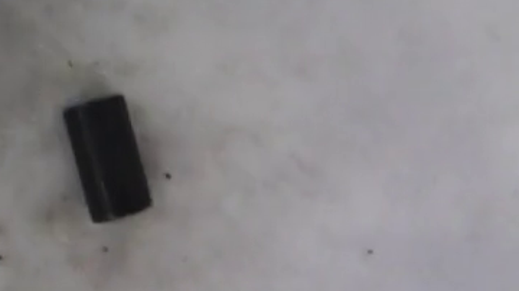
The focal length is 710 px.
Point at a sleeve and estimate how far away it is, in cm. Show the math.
Pixel: (107, 157)
Edges: (92, 100), (123, 216)
Apparent size = √((123 - 92)² + (216 - 100)²) = 120 px
Physical size ≈ 3.3 cm
Distance from the camera = focal length · physical size / apparent size = 710 · 3.3 / 120 = 19.5 cm
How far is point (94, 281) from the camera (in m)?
0.210
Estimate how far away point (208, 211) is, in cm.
21.9
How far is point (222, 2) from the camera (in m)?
0.223
